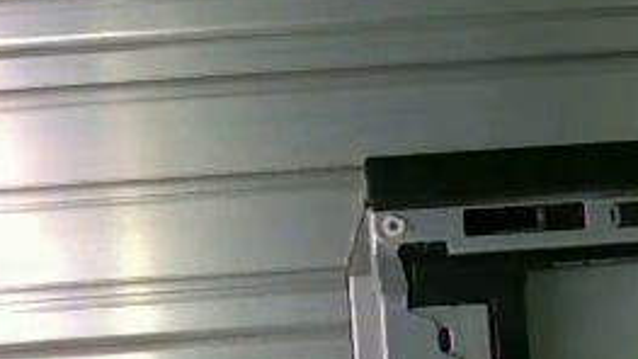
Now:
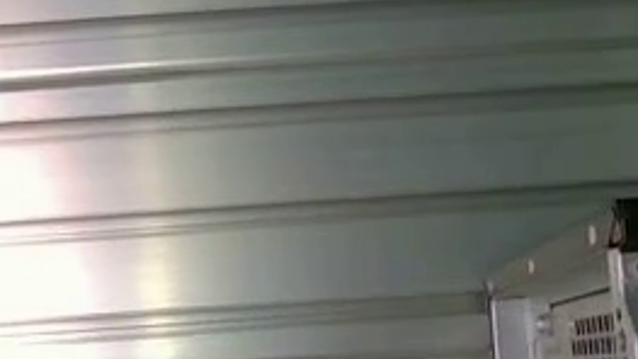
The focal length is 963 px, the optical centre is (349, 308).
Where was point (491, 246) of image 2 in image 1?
[354, 222]
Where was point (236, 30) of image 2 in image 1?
[100, 7]
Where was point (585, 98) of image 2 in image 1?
[450, 74]
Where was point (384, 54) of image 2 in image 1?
[248, 31]
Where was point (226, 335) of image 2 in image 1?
[88, 312]
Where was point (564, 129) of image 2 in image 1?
[428, 106]
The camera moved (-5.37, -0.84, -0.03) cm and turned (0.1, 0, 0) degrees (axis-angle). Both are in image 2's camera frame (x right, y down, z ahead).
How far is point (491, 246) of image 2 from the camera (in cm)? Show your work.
In image 1: (354, 222)
Lens distortion: small
Without the rotation = (354, 222) rotated by (-0.1, 0, 0) degrees = (354, 224)
Parallax in x = 354 - 491 = -137 px
Pixels from centre = 354 - 349 = 5 px
Depth = (focal length * move right - pixels from centre * move ahead) / parallax = (963 * (-5.37) - 5 * (-0.03)) / (-137) = (-5171.31 - (-0.15)) / (-137) = -5171.16 / (-137) = 37.7 cm
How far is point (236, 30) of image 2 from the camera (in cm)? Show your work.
In image 1: (100, 7)
Lens distortion: small
Without the rotation = (100, 7) rotated by (-0.1, 0, 0) degrees = (100, 9)
Parallax in x = 100 - 236 = -136 px
Pixels from centre = 100 - 349 = -249 px
Depth = (focal length * move right - pixels from centre * move ahead) / parallax = (963 * (-5.37) - (-249) * (-0.03)) / (-136) = (-5171.31 - 7.47) / (-136) = -5178.78 / (-136) = 38.1 cm
